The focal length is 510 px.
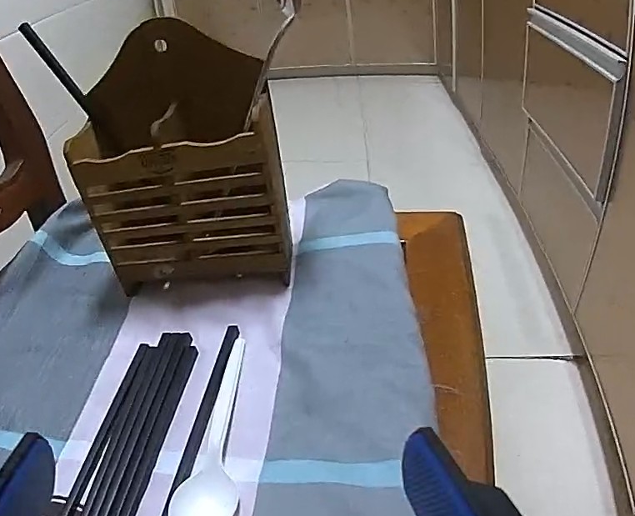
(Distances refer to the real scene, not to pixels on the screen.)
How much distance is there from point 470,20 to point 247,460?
1.562 meters

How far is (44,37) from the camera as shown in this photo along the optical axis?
110.9 cm

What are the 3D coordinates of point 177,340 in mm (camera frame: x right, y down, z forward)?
(-99, 58, 352)

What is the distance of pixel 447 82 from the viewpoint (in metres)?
1.960

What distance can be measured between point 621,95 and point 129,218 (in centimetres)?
67.5

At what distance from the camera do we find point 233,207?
0.356 m

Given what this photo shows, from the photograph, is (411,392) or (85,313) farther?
(85,313)

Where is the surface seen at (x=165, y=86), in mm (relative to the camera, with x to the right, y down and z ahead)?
(-110, -131, 359)

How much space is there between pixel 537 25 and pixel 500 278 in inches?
21.08

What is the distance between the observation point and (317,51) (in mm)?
2175

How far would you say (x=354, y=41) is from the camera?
2132 mm

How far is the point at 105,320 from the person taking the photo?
38.2cm

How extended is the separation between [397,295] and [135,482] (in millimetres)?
214

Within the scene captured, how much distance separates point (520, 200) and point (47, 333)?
1.087 metres

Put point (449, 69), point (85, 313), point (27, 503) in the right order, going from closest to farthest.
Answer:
point (27, 503) → point (85, 313) → point (449, 69)

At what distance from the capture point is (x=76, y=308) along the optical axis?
1.305 feet

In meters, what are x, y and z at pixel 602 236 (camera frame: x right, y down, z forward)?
(0.470, -0.044, 0.748)

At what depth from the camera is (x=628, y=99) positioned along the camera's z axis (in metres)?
0.615

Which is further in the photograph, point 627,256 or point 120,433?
point 627,256

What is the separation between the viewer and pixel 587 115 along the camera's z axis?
735 millimetres

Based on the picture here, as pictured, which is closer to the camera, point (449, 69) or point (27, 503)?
point (27, 503)

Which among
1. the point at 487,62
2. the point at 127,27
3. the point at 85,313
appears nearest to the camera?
the point at 85,313

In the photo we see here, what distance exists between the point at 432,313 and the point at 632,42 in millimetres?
543
